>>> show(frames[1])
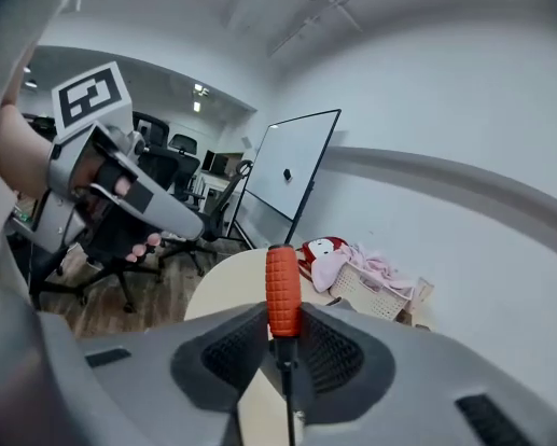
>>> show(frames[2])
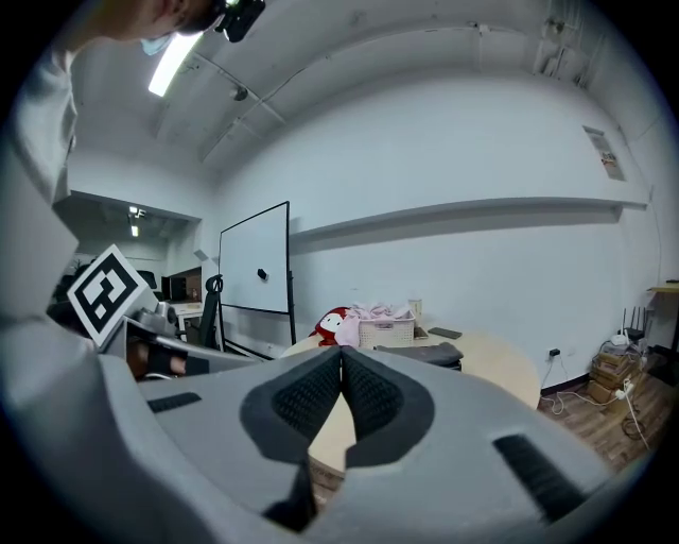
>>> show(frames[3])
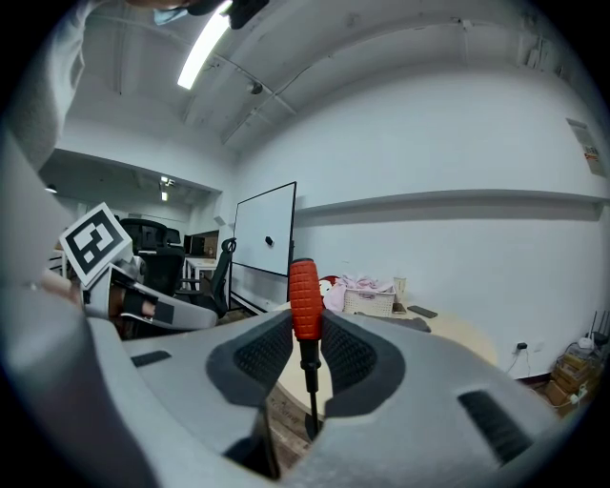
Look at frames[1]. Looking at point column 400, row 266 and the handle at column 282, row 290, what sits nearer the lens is the handle at column 282, row 290.
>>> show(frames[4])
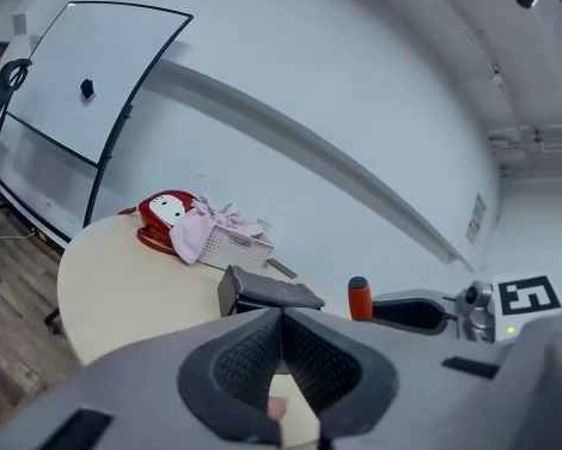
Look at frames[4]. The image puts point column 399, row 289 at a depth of 149.2 centimeters.
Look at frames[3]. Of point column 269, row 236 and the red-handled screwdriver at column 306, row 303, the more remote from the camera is point column 269, row 236.
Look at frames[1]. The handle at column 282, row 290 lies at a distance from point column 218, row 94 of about 314.8 centimeters.
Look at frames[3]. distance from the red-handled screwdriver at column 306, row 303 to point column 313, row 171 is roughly 147.4 centimeters
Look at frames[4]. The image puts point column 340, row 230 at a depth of 121.7 centimeters.
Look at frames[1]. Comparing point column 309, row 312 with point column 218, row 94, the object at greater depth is point column 218, row 94.
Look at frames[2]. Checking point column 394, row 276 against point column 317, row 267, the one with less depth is point column 394, row 276.
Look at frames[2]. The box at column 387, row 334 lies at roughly 59.5 centimeters from the camera.
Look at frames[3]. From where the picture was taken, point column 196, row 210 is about 439.3 centimeters away.
